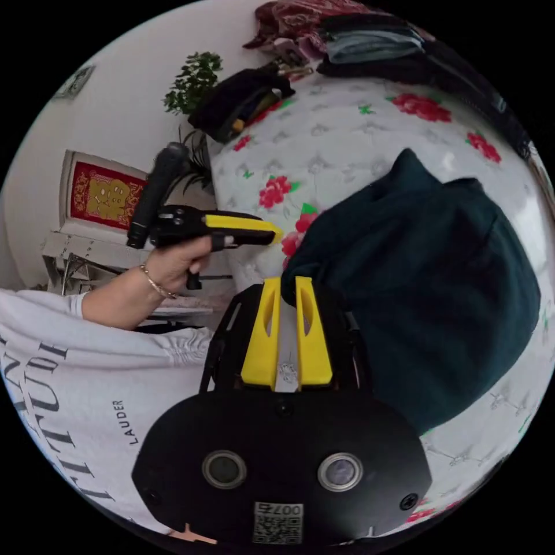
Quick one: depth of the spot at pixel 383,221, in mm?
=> 181 millimeters or so.
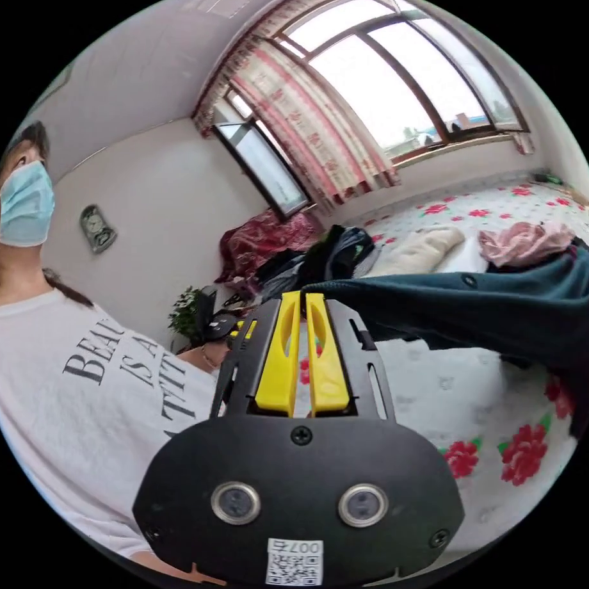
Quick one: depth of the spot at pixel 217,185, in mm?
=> 2209 millimeters or so.
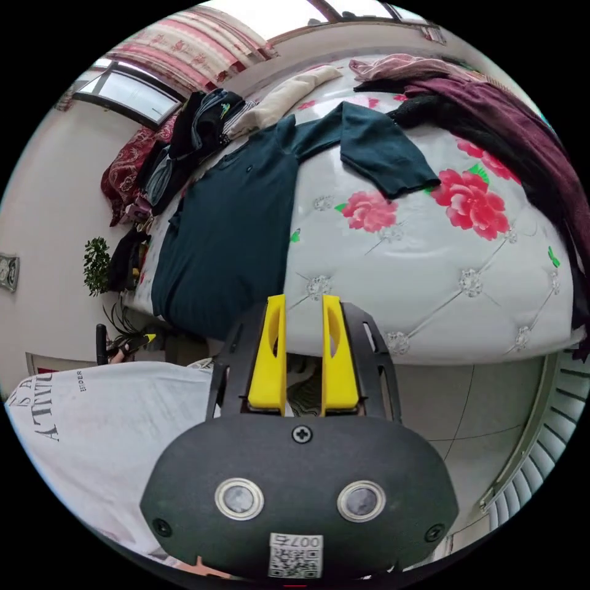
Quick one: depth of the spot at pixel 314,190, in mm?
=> 296 millimeters or so.
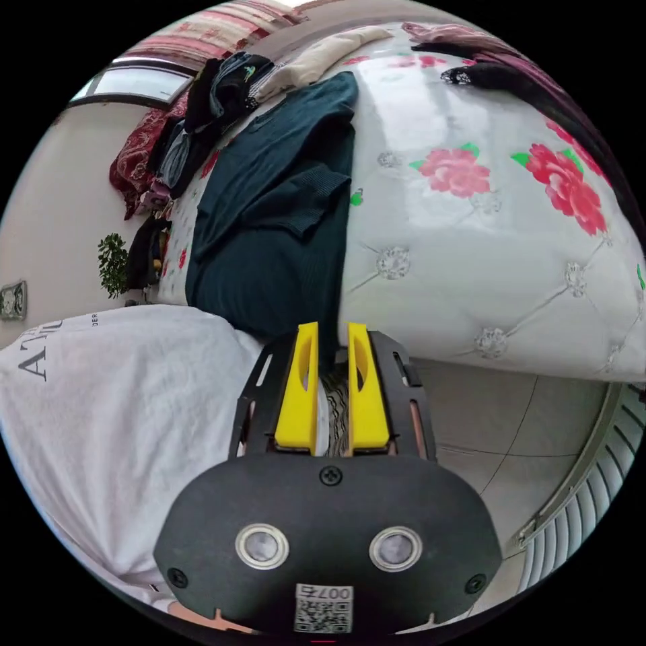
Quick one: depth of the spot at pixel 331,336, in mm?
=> 243 millimeters or so.
